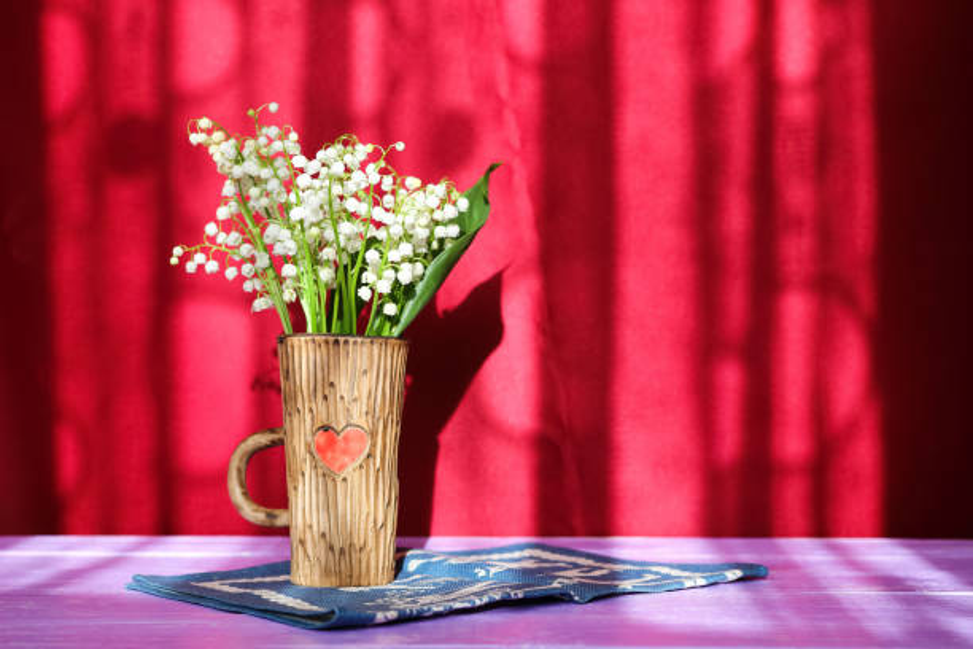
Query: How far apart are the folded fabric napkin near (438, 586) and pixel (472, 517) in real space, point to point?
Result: 22.6 cm
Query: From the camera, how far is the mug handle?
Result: 88.6 cm
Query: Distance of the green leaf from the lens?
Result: 85.7 cm
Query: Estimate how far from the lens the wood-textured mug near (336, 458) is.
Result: 82.8 cm
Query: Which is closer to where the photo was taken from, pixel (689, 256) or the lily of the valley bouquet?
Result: the lily of the valley bouquet
